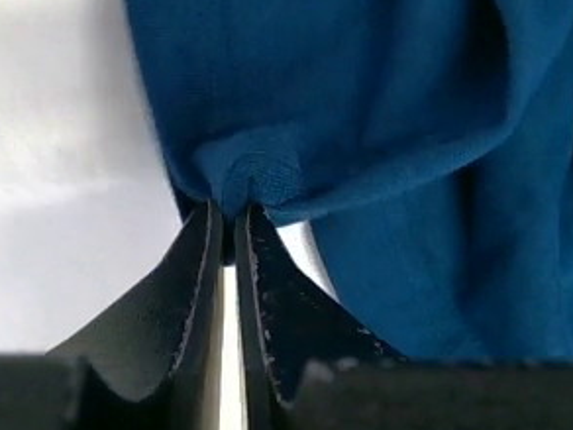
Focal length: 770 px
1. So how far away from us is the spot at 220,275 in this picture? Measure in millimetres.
109 mm
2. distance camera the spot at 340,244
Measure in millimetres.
192 mm
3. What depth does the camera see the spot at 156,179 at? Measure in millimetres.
187 mm
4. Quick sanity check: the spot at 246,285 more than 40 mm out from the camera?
yes
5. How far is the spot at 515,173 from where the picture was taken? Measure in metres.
0.189 m
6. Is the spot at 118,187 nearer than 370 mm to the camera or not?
yes
